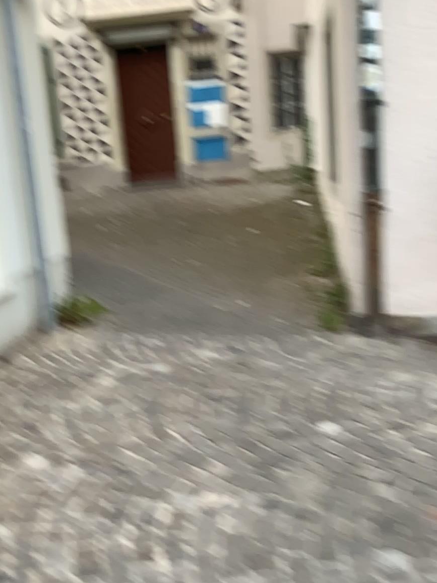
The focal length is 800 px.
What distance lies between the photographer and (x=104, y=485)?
318 cm

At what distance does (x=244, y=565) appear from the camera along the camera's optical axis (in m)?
2.63

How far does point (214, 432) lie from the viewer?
3.70 metres

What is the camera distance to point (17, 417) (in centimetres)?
390

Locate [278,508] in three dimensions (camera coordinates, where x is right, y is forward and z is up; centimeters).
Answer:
(23, 299, -82)

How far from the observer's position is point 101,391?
4282mm

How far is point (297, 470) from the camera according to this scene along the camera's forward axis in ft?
10.8

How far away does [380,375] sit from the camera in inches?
173

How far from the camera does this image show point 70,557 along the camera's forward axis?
2.65 metres

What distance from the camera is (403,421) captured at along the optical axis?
3750mm
